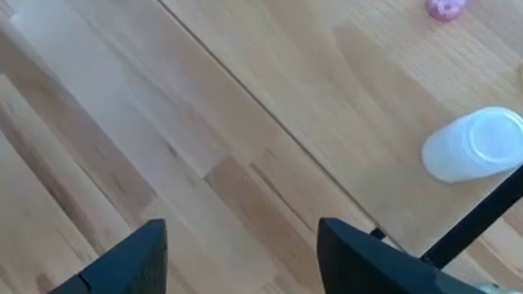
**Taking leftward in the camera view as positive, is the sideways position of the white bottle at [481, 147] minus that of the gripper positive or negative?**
negative

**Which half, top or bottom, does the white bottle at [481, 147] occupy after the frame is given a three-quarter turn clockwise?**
top

